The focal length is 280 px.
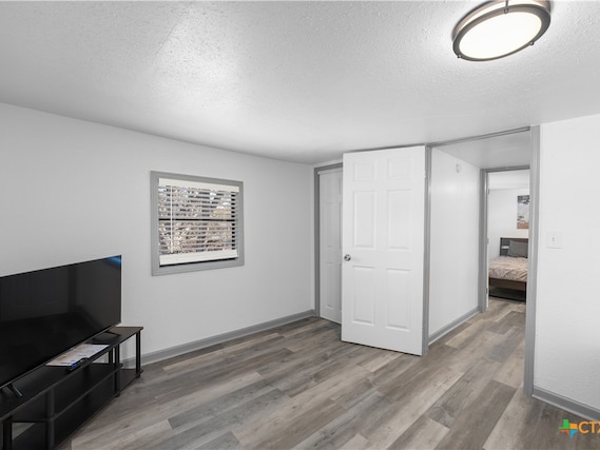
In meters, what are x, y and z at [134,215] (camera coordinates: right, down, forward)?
(-1.55, -0.09, 2.71)

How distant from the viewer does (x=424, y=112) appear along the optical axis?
2033 mm

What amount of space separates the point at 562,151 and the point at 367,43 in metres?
1.94

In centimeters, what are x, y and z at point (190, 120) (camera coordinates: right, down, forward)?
(-89, -85, 232)

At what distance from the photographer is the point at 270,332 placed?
3.60 m

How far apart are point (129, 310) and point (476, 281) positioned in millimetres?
4599

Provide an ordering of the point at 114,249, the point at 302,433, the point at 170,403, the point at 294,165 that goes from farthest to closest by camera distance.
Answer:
the point at 294,165 > the point at 114,249 > the point at 170,403 > the point at 302,433

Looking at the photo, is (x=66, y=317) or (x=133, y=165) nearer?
(x=66, y=317)

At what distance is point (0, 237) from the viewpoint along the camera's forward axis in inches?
81.7

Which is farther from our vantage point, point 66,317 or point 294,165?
point 294,165

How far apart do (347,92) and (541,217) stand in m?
1.88

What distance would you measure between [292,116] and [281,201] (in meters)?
1.76

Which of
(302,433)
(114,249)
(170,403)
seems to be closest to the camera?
(302,433)

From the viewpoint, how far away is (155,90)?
177 cm

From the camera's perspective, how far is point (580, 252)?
200 centimetres

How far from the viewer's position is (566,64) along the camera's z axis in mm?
1337

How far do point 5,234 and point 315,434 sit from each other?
258 cm

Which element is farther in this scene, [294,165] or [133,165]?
[294,165]

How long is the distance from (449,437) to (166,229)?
2.92m

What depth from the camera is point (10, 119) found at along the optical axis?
6.93 ft

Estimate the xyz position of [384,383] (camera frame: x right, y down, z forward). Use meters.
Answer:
(0.75, 1.39, 2.42)

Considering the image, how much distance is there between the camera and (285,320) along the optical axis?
12.7 feet

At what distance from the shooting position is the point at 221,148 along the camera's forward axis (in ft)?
10.5
